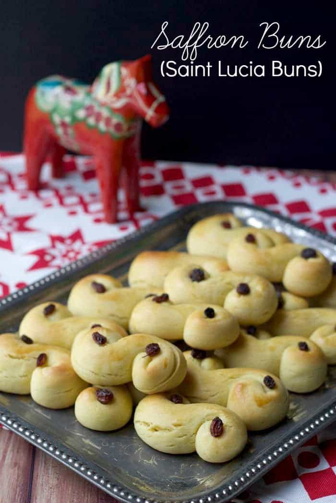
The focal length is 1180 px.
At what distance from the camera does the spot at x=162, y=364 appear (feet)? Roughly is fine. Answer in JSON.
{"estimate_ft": 3}
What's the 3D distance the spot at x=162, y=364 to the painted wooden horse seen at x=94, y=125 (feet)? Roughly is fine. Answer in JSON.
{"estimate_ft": 1}
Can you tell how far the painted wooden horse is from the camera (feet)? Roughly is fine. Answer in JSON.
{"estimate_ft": 4}
